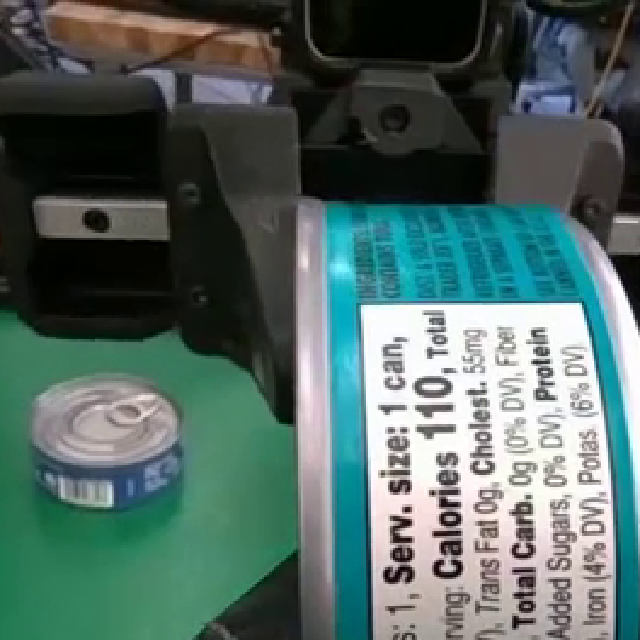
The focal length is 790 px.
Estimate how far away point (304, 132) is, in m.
0.190
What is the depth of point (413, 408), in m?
0.070
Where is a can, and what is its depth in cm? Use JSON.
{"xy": [105, 425], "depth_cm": 44.1}
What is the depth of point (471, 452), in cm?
6.9
